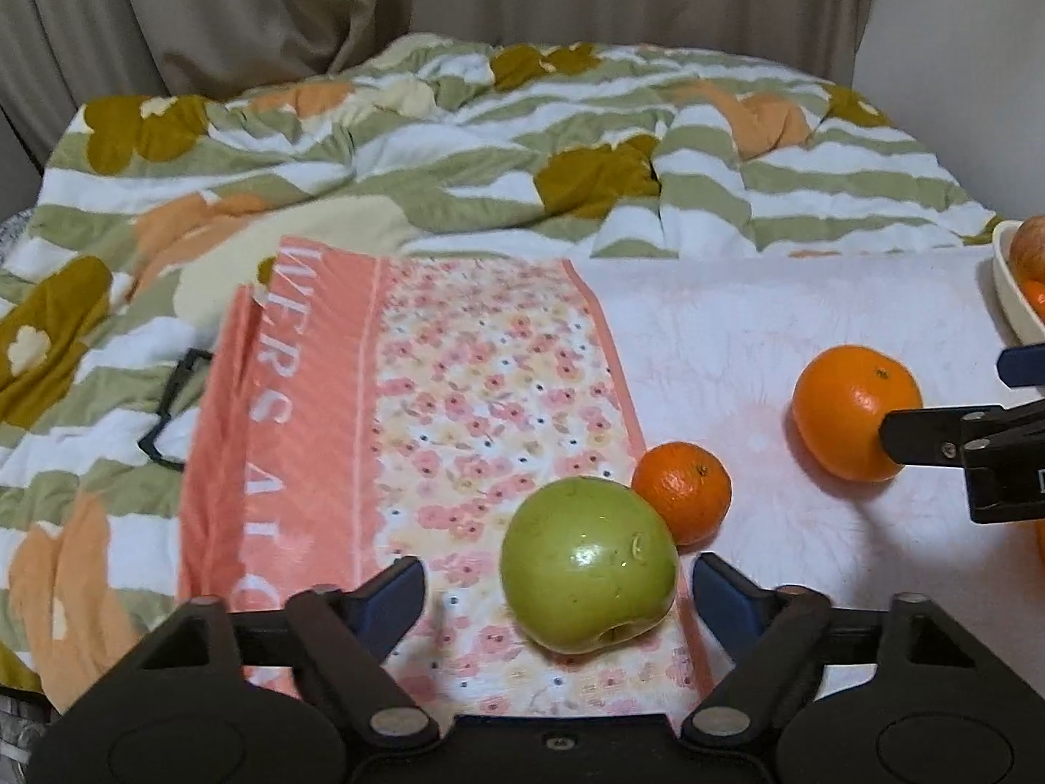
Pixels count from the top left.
If we keep only the pixel columns to the left of the green apple's center, is the large orange at (843, 394)'s center kept?
Answer: no
If you spun the picture half a turn, which of the green apple or the large orange at (843, 394) would sit higher in the frame?
Answer: the green apple
Reading the picture as a north-up map, is the green apple further south than the large orange at (843, 394)?
Answer: yes
Going to the green apple after the large orange at (843, 394), would the gripper head left or right?
Answer: left
